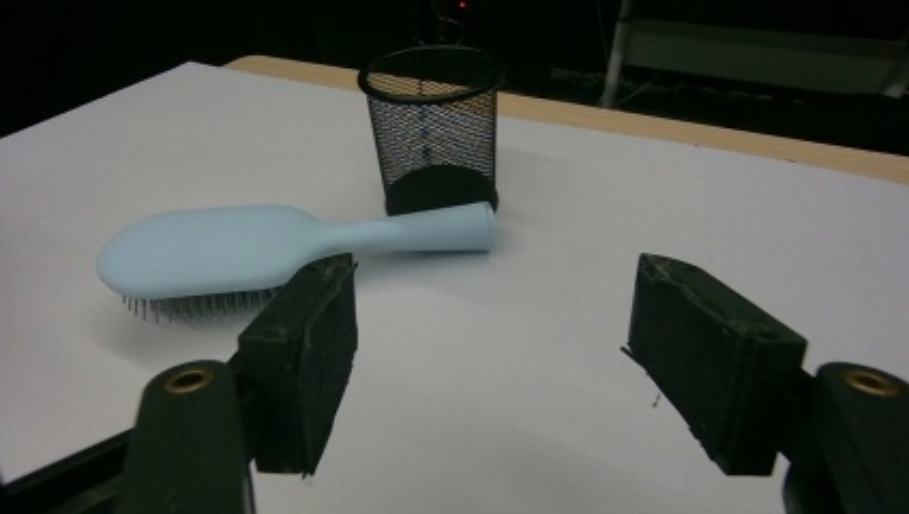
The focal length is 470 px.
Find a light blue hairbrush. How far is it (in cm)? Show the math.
Location: (206, 262)
Edges: (99, 271), (491, 241)
Size in the image = sqrt((491 - 99)**2 + (271 - 241)**2) = 393 px
True size ~ 21.5 cm
Distance from the camera = focal length * true size / size in the image = 470 * 21.5 / 393 = 25.7 cm
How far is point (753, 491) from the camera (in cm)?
19.0
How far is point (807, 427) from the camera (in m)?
0.062
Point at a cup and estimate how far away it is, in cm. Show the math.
Location: (427, 159)
Edges: (374, 131), (496, 125)
Size in the image = sqrt((496 - 374)**2 + (131 - 125)**2) = 122 px
True size ~ 7.5 cm
Distance from the camera = focal length * true size / size in the image = 470 * 7.5 / 122 = 28.9 cm
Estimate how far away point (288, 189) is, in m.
0.366
